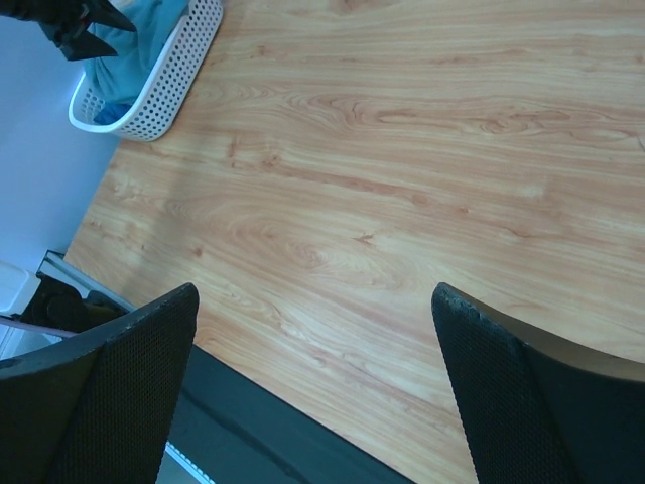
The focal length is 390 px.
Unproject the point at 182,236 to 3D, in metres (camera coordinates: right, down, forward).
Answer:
(-0.209, -0.006, 0.602)

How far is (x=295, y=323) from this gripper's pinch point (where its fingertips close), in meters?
0.32

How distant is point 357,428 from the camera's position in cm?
38.9

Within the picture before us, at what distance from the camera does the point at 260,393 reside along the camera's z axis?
0.45 m

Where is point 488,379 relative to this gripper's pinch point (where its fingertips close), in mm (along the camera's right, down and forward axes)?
(46, 17, -46)

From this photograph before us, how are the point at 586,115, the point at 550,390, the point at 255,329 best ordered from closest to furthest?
the point at 550,390, the point at 586,115, the point at 255,329

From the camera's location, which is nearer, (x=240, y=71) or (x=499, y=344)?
(x=499, y=344)

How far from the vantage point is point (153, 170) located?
27.18 inches

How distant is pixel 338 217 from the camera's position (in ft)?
1.56

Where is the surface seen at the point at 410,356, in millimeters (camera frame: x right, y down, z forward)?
(91, 115, 385)

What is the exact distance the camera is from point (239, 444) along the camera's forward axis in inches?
17.44

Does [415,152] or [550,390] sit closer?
[550,390]

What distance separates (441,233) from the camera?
40.6 centimetres

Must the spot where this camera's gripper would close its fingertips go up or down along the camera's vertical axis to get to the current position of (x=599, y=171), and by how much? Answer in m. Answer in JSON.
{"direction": "up", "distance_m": 0.083}

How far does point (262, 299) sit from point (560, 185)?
349mm

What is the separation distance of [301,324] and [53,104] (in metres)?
0.65

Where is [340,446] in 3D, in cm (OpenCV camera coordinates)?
(2.2, 20.7, 39.0)

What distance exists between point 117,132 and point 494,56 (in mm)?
584

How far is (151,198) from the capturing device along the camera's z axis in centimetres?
67.0

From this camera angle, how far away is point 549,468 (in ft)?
0.26

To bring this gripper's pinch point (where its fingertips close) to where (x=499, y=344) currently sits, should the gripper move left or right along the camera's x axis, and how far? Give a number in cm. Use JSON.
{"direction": "right", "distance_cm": 4.6}

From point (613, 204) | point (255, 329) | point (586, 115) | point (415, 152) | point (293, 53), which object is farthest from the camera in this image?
point (293, 53)

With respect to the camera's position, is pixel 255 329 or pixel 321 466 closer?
pixel 321 466

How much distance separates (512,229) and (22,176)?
81.9 cm

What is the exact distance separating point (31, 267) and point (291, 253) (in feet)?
1.99

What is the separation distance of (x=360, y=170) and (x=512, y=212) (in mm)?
180

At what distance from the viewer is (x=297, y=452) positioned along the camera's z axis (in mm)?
408
